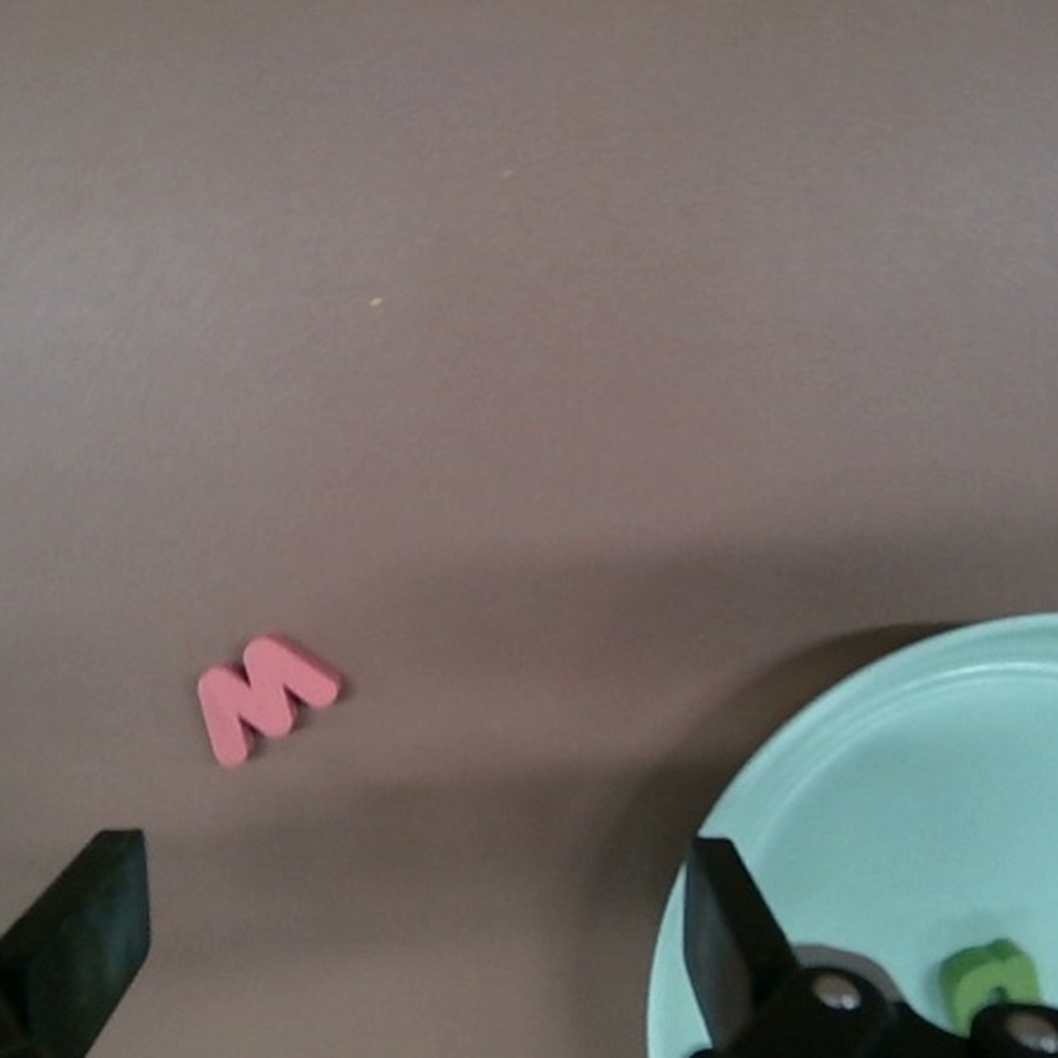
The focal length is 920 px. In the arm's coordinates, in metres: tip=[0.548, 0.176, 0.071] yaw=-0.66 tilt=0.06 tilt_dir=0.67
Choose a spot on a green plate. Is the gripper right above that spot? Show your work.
Green plate: pixel (1044, 756)
Going straight down, the gripper lands at: (436, 736)
Offset right in the image ≈ 0.159 m
Offset up in the image ≈ -0.007 m
Image right, in the arm's axes = (cos(yaw), sin(yaw)) = (cos(-0.66), sin(-0.66)) = (0.790, -0.613)
Image up, in the arm's axes = (-sin(yaw), cos(yaw)) = (0.613, 0.790)
Move = offset right × image right + offset up × image up = 0.159 × (0.790, -0.613) + (-0.007) × (0.613, 0.790) = (0.121, -0.103) m
New position = tip + move = (0.548, 0.176) + (0.121, -0.103) = (0.669, 0.073) m
Distance to move = √(0.121² + (-0.103)²) = 0.159 m
Lined up (within 0.02 m)? 0.159 ≥ 0.02, so no
